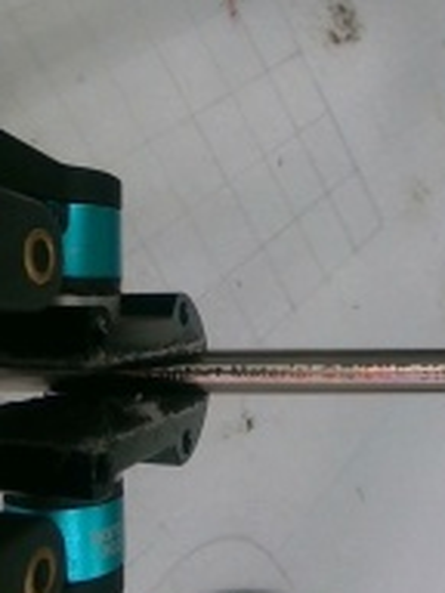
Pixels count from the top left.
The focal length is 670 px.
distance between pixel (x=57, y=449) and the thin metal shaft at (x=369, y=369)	45 millimeters
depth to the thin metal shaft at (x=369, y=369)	96 millimeters
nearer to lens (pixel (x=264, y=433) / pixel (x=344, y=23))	pixel (x=264, y=433)
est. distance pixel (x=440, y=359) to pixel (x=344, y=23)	203 millimeters
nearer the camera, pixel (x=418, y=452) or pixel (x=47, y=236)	pixel (x=47, y=236)
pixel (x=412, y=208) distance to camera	276 millimeters
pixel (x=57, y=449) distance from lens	76 millimeters
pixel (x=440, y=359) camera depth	95 millimeters
